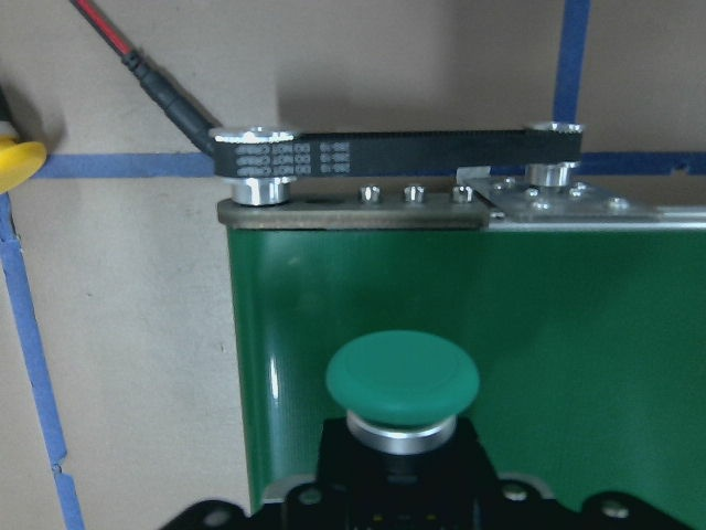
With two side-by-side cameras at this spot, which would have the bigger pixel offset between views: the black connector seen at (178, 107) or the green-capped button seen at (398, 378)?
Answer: the green-capped button
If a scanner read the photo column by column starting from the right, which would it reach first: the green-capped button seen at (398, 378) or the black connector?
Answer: the green-capped button
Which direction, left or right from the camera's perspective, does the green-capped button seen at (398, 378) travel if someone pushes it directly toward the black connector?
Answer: left
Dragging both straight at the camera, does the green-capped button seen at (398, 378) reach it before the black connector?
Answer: yes
